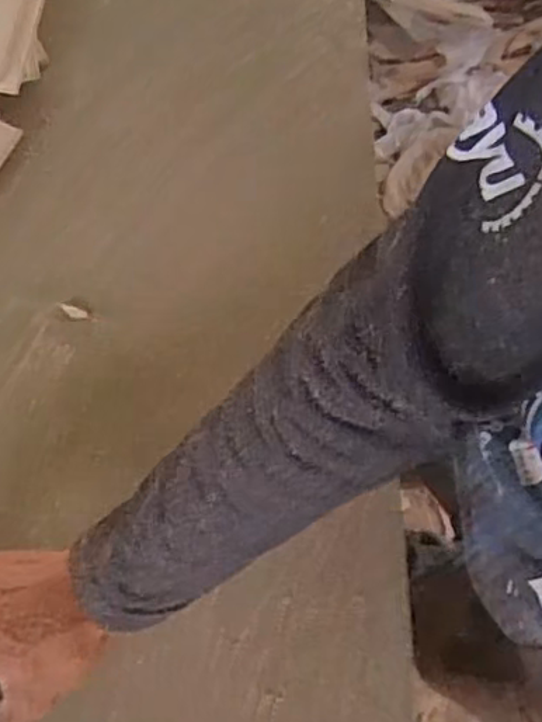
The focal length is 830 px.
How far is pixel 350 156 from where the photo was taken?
2.272 ft

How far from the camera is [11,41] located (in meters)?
0.664

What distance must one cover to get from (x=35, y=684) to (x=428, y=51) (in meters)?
1.422

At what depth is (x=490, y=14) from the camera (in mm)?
1568

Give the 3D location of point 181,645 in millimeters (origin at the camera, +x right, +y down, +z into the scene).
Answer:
(-61, 187, 576)

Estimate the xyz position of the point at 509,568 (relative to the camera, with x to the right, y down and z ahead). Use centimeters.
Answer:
(14.3, 12.3, 54.2)

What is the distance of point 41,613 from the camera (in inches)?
19.31

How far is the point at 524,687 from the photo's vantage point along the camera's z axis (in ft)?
1.868

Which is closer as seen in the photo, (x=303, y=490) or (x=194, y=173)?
(x=303, y=490)

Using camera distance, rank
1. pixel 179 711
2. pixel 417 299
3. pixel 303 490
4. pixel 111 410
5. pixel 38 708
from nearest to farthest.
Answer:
pixel 417 299 < pixel 303 490 < pixel 38 708 < pixel 179 711 < pixel 111 410

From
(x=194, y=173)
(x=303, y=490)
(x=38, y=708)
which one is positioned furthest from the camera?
(x=194, y=173)

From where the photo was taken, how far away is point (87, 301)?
0.644 meters

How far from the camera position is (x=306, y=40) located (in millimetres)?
721

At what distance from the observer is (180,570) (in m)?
0.482

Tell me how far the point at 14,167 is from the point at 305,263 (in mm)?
252

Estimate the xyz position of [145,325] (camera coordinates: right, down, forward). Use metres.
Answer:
(-0.098, -0.028, 0.645)

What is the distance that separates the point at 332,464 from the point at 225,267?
27.2 cm

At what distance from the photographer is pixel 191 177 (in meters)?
0.686

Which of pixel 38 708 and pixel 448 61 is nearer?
pixel 38 708

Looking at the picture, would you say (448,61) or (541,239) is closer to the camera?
(541,239)

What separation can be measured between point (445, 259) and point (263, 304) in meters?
0.312

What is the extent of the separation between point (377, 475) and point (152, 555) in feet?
0.435

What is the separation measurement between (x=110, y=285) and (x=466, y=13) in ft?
3.848
